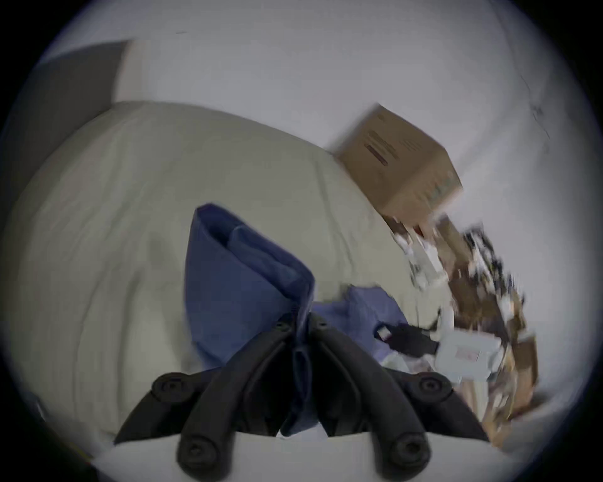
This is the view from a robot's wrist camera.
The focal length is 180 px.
Q1. Find how much deeper the point at (342,268) is than the point at (164,330) in this image.
A1. 26.4 cm

Q2. Distance of the point at (308,203) from the lens?
A2. 55.0 cm

Q3. Using depth, how far is the point at (164,330) from the point at (254,113)?
A3. 104.0 cm

Q4. how far away is the point at (365,243) from the camera in this shot
A4. 58.5 cm

